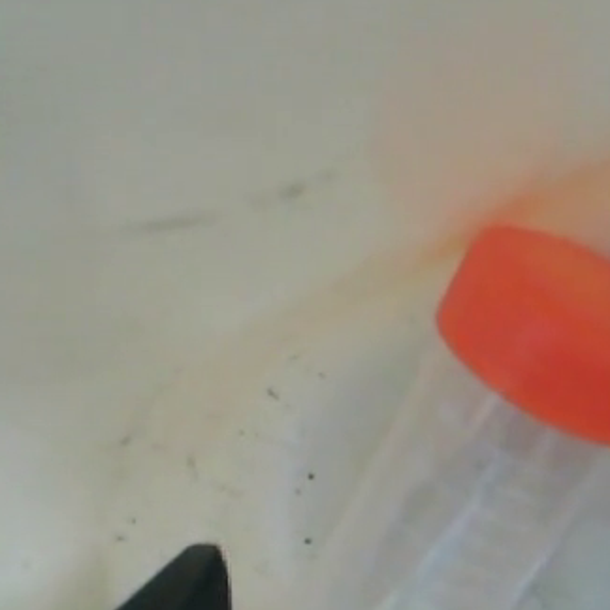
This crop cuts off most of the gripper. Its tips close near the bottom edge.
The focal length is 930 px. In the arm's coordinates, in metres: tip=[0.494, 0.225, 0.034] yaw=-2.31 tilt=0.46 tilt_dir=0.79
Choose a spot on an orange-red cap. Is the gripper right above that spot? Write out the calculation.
Orange-red cap: pixel (575, 334)
Where the gripper would land: (520, 501)
Gap right in the picture ≈ 0.013 m
Gap up in the picture ≈ 0.036 m
Picture right, in the arm's axes = (cos(yaw), sin(yaw)) = (cos(-2.31), sin(-2.31)) = (-0.674, -0.739)
Picture up, in the arm's axes = (-sin(yaw), cos(yaw)) = (0.739, -0.674)
Move = gap right * picture right + gap up * picture up = 0.013 * (-0.674, -0.739) + 0.036 * (0.739, -0.674) = (0.018, -0.034) m
Goal = tip + move = (0.494, 0.225) + (0.018, -0.034) = (0.512, 0.191) m
Length of the move = sqrt(0.018^2 + (-0.034)^2) = 0.038 m
Lined up (within 0.02 m)? 0.038 >= 0.02, so no
